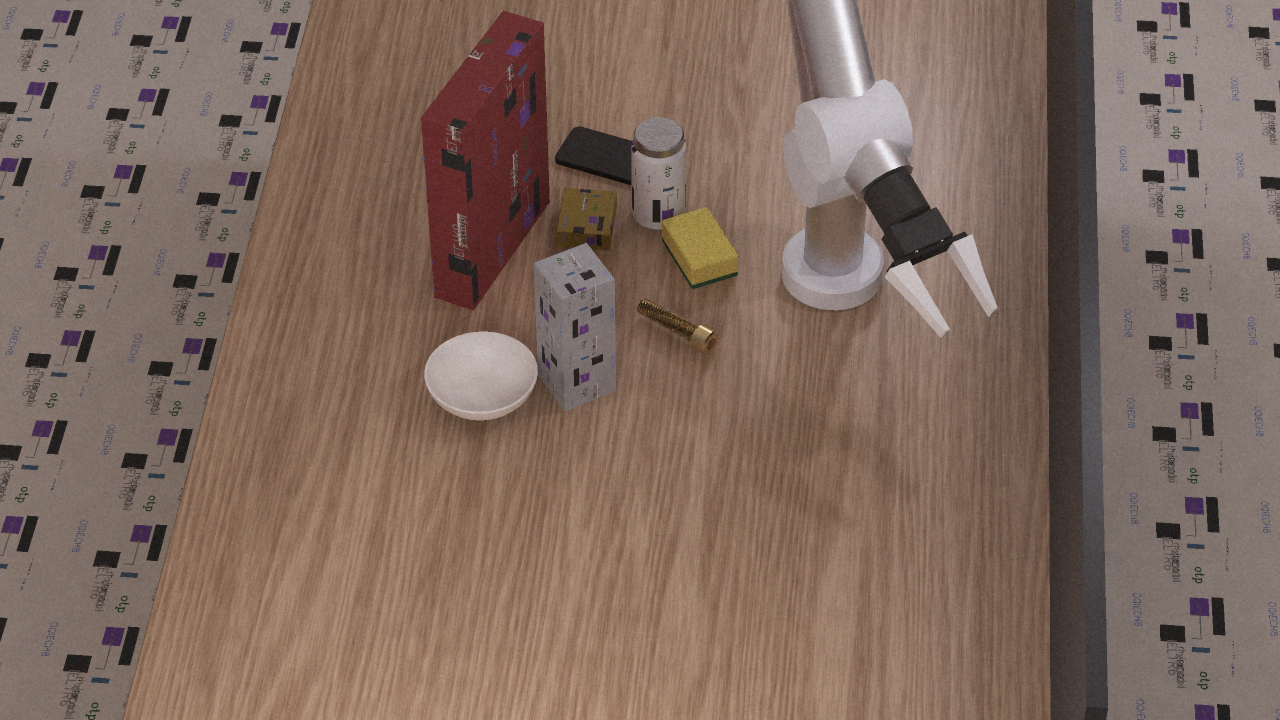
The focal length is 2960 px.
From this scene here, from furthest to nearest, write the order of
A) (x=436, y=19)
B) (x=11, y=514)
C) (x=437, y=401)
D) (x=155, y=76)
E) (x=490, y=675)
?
(x=155, y=76)
(x=11, y=514)
(x=436, y=19)
(x=437, y=401)
(x=490, y=675)

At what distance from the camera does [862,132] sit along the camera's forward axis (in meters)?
3.219

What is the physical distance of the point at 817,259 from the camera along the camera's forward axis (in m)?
3.494

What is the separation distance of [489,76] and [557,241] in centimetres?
28.7

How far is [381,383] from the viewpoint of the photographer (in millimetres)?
3434

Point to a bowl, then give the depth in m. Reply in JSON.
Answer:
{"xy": [481, 375], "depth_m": 3.437}

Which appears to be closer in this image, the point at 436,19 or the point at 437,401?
the point at 437,401

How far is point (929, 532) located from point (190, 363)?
160.6cm

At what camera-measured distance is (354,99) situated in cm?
378.0

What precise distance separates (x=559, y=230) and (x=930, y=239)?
1.809 ft

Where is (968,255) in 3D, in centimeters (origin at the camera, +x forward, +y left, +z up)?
(321.8, -35.7, 11.4)

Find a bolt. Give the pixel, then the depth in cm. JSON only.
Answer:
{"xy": [680, 326], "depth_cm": 346.6}

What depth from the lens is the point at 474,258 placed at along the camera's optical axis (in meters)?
3.465

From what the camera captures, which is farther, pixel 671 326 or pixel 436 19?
pixel 436 19

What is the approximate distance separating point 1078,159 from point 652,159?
0.556 metres

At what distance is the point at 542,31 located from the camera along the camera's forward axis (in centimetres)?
344.4

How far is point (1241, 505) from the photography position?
4.308 m

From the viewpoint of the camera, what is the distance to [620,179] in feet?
12.026

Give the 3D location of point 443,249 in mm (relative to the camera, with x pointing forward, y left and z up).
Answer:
(3463, 230, 129)
